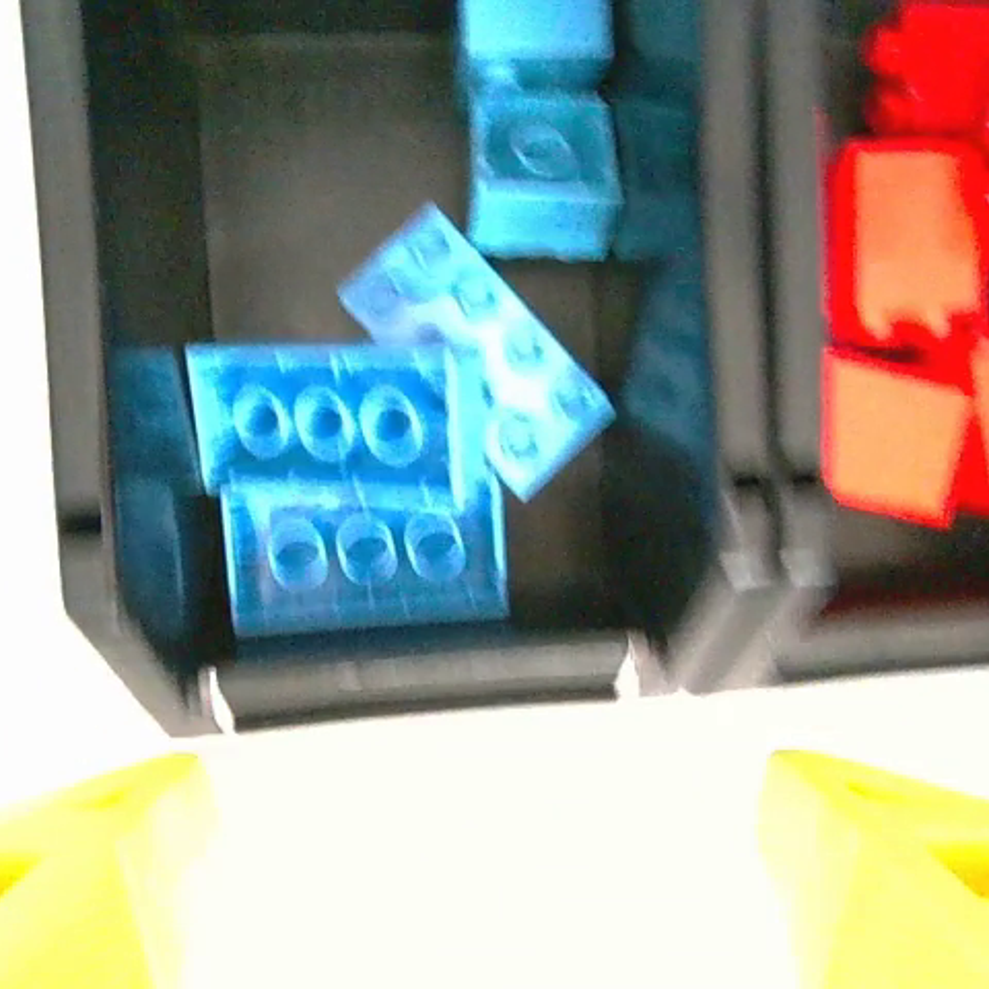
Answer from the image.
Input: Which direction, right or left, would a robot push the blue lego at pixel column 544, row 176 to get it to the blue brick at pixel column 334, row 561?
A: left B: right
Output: A
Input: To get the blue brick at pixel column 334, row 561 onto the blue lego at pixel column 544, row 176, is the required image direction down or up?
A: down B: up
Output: B
